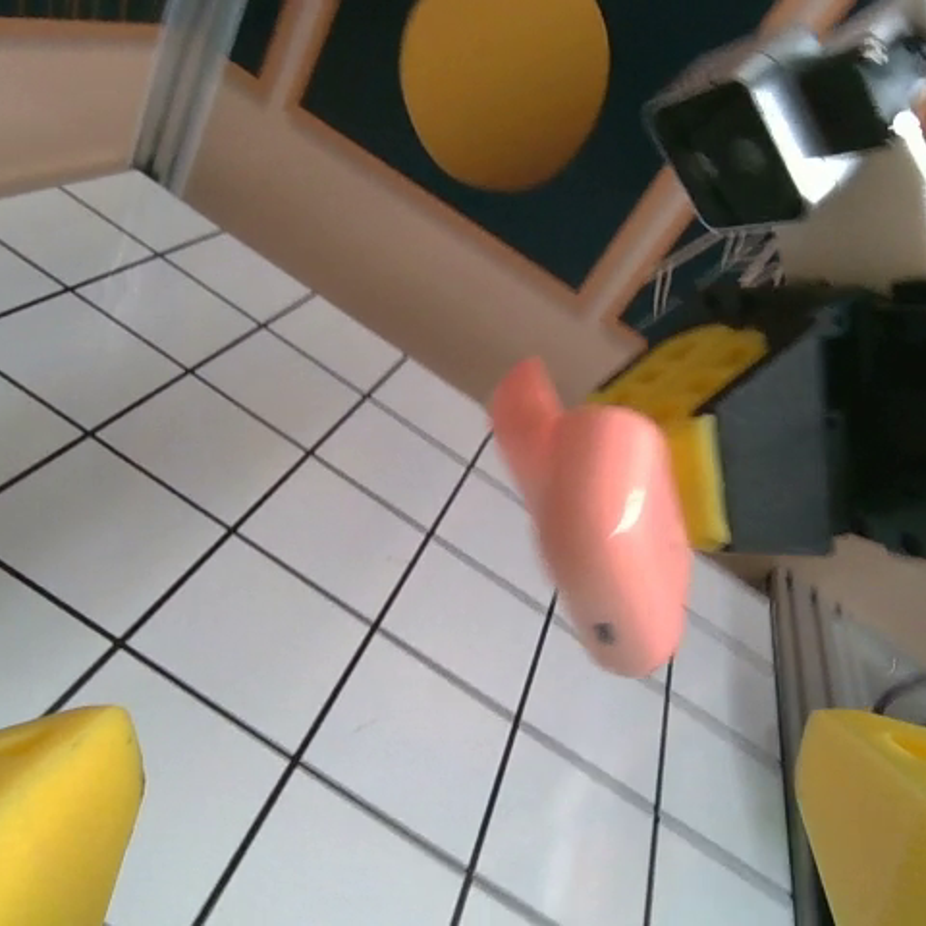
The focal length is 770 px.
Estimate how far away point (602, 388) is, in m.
0.214
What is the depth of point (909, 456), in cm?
19.0
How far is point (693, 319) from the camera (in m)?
0.224
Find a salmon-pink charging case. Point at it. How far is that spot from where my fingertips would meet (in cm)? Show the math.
Where the fingertips would meet: pixel (470, 745), depth ≈ 9.4 cm
Salmon-pink charging case: pixel (589, 467), depth ≈ 13.4 cm
Forward = object depth − fingertip depth = 13.4 − 9.4 = 4.0 cm
Right of the fingertips ≈ 2.1 cm
Down from the fingertips ≈ -3.4 cm
Distance = √(forward² + right² + down²) = √(4.0² + 2.1² + (-3.4)²) = 5.7 cm
